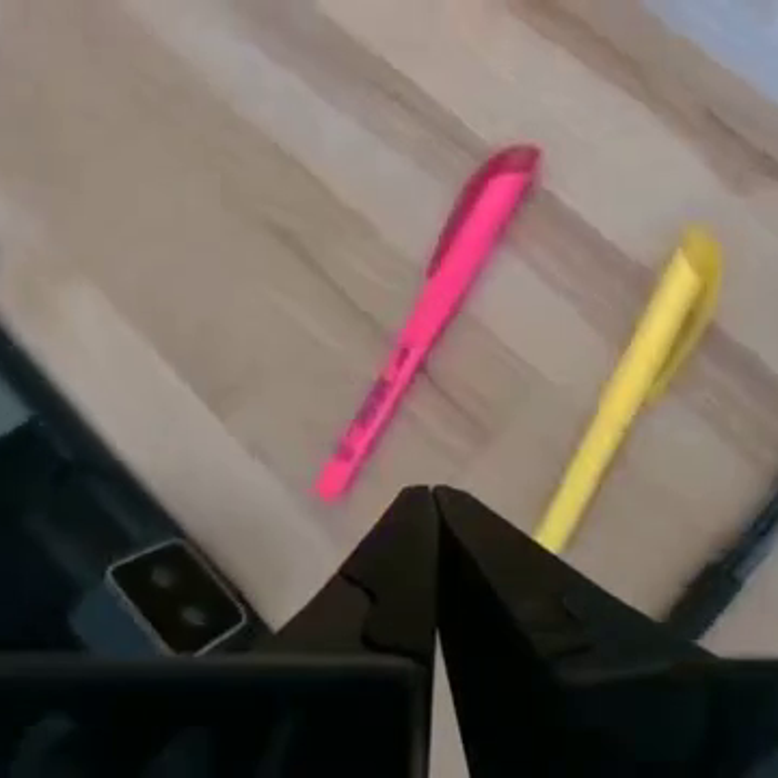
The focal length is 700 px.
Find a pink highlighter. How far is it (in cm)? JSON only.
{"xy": [495, 191], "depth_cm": 22.2}
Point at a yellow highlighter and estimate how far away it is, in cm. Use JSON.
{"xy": [683, 301], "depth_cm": 20.1}
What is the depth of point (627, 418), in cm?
21.2
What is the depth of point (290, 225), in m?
0.25
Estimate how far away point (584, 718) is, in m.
0.05
